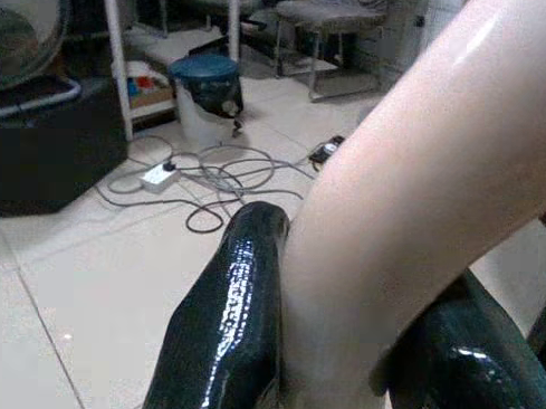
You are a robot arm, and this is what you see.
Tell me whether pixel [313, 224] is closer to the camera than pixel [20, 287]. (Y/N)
Y.
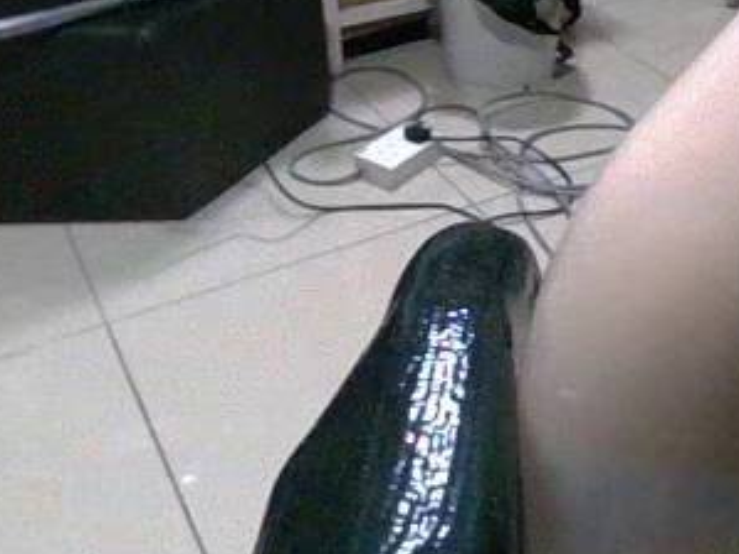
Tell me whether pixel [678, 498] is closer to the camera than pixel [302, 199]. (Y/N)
Y.
